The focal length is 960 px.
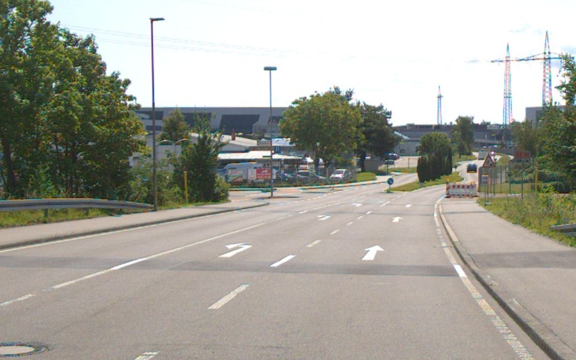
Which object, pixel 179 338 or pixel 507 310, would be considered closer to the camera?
pixel 179 338

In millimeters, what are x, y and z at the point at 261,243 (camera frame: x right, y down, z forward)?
(-645, 1510, 23923)

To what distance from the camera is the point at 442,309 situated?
38.3ft

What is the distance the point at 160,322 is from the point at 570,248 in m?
11.9

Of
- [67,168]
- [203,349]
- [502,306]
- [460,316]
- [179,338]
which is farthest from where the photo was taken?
[67,168]

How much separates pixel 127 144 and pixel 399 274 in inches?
1056

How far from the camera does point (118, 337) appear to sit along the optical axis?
375 inches

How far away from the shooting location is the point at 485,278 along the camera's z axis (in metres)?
14.7

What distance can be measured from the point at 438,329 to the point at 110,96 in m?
32.8

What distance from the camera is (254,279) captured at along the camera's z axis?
15.1 m

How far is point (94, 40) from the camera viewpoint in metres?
41.7

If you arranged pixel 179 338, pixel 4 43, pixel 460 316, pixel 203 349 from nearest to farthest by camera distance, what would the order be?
pixel 203 349 < pixel 179 338 < pixel 460 316 < pixel 4 43

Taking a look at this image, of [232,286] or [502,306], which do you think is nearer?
[502,306]

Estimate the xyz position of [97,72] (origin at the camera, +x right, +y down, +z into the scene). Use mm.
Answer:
(-7852, -4214, 40601)

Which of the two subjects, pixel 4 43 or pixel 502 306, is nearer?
pixel 502 306

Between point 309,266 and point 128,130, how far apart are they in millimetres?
25258

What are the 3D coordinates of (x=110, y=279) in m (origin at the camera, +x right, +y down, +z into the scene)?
(-2.71, 1.47, 15.03)

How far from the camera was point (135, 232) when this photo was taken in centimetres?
2870

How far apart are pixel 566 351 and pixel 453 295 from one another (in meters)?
4.97

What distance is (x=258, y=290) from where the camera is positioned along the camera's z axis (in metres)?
13.8

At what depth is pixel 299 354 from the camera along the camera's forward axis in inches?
337

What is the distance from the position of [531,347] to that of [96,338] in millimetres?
4161

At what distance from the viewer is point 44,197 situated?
111 feet
